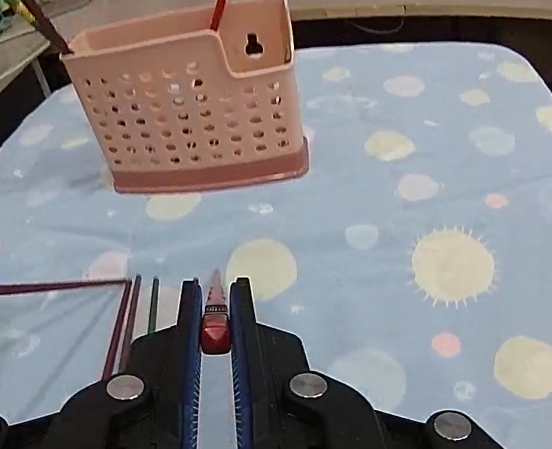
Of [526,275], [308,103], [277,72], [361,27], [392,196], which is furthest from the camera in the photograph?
[361,27]

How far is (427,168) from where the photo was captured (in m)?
0.389

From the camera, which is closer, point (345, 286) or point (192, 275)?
point (345, 286)

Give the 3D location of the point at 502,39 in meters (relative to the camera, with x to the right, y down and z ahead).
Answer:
(0.398, -0.303, 0.687)

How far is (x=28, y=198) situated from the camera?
0.441m

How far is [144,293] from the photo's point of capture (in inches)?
13.26

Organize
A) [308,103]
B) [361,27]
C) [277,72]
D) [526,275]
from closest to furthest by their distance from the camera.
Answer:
[526,275] → [277,72] → [308,103] → [361,27]

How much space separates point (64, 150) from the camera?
0.495 m

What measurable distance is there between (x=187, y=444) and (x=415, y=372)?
22.8cm

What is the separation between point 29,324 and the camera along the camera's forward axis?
324mm

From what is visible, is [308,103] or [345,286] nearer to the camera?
[345,286]

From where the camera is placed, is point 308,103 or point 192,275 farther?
point 308,103

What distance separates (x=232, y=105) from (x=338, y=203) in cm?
11.6

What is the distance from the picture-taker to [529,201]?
13.53 inches

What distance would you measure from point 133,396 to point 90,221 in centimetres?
36.2

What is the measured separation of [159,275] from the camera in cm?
34.6

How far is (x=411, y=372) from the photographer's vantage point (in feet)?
0.876

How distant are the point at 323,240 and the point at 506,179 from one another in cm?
17.1

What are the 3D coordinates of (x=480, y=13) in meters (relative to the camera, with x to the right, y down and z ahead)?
(0.308, -0.295, 0.583)

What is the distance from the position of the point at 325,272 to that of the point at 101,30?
0.281 meters

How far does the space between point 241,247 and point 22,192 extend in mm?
268

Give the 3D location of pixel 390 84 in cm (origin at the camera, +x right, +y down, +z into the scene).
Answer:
(13.2, -15.4, 49.7)

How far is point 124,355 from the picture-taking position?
29.7cm
